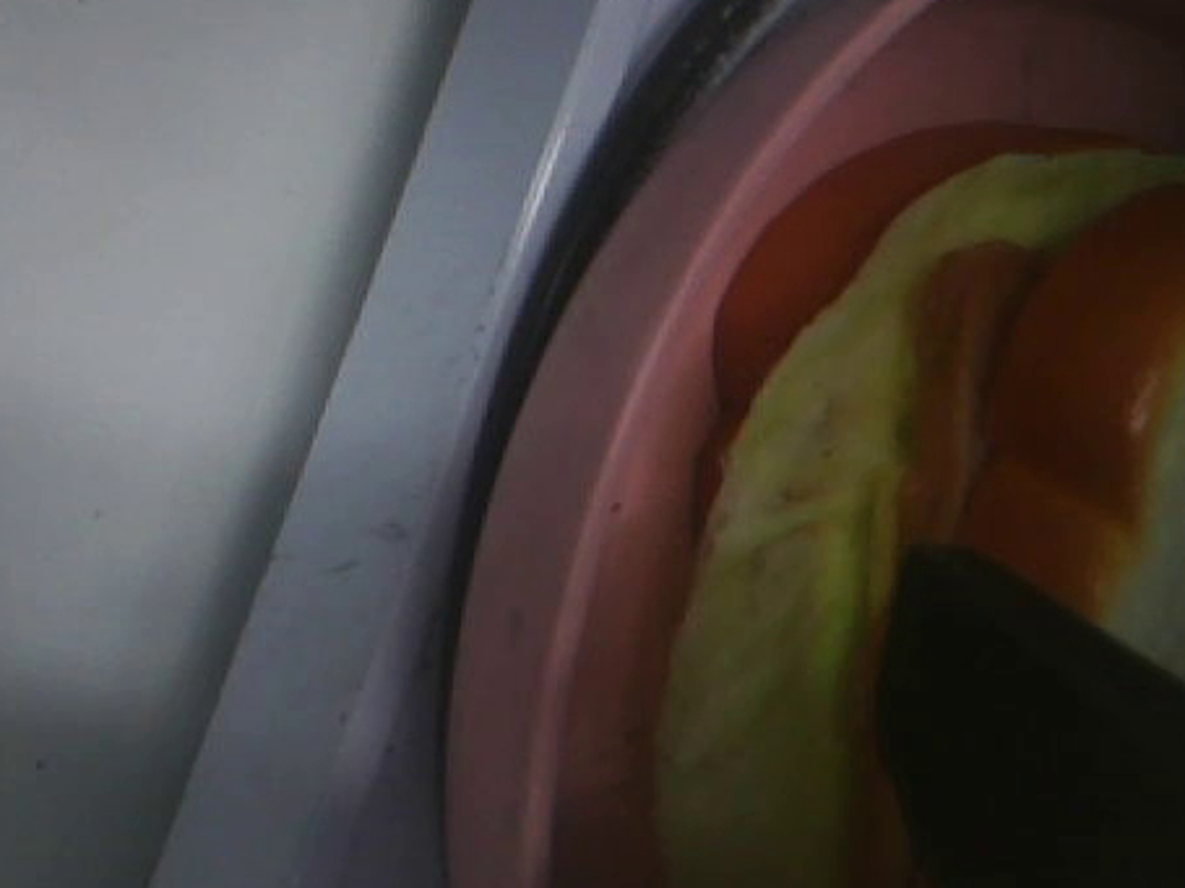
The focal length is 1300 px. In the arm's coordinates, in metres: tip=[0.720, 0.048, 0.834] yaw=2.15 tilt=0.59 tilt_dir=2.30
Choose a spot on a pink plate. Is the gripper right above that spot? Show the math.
Pink plate: pixel (1105, 11)
Where the gripper would land: (97, 387)
Gap right in the picture: about 0.163 m
Gap up in the picture: about 0.051 m
Picture right, in the arm's axes = (cos(yaw), sin(yaw)) = (cos(2.15), sin(2.15)) = (-0.547, 0.837)
Picture up, in the arm's axes = (-sin(yaw), cos(yaw)) = (-0.837, -0.547)
Move = gap right * picture right + gap up * picture up = 0.163 * (-0.547, 0.837) + 0.051 * (-0.837, -0.547) = (-0.132, 0.109) m
New position = tip + move = (0.720, 0.048) + (-0.132, 0.109) = (0.588, 0.157) m
Distance to move = sqrt((-0.132)^2 + 0.109^2) = 0.171 m
Lined up (within 0.02 m)? 0.171 >= 0.02, so no
